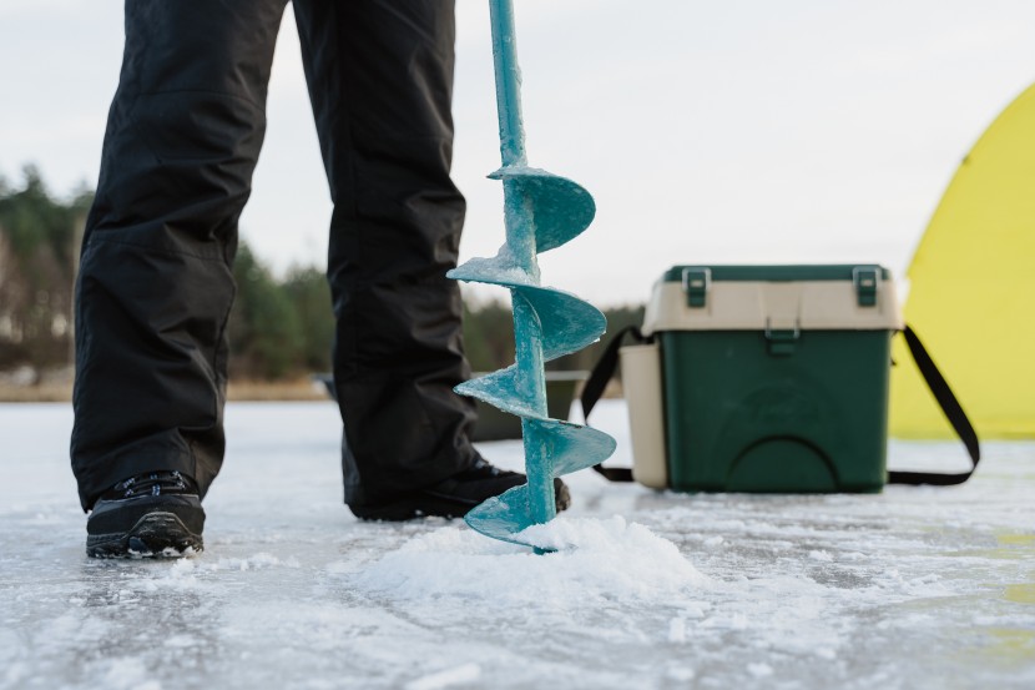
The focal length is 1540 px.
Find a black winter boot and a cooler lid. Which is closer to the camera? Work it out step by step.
Black winter boot: pixel (147, 518), depth ≈ 159.1 cm
Cooler lid: pixel (773, 298), depth ≈ 223.5 cm
Depths: 159.1 < 223.5
Closer to the camera: black winter boot
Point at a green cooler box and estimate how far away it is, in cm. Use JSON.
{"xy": [763, 379], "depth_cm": 223.1}
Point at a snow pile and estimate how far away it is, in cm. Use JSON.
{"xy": [531, 573], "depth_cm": 141.2}
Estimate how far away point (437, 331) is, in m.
1.92
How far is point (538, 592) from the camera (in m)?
1.39
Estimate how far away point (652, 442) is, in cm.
228.6
